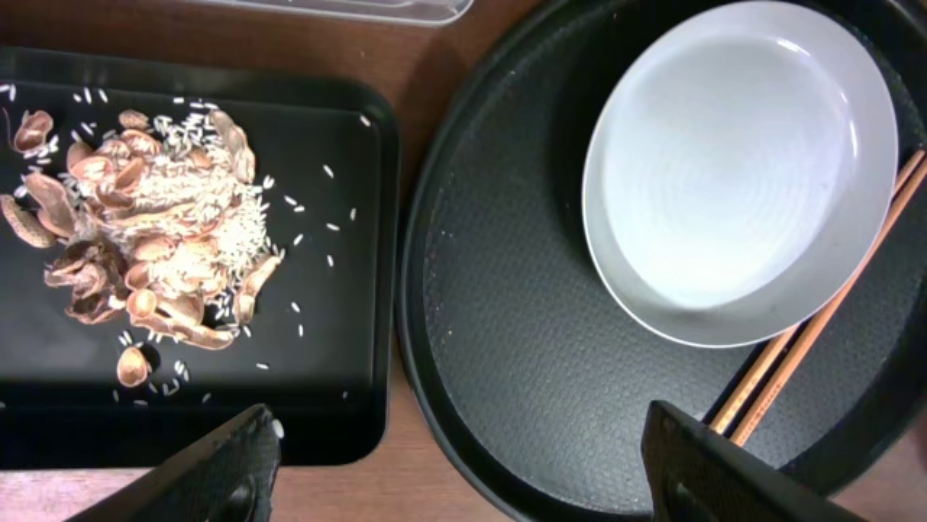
the round black tray near <539, 370> from gripper fingertips = 19.9 centimeters
the plate near <739, 180> lateral side = right
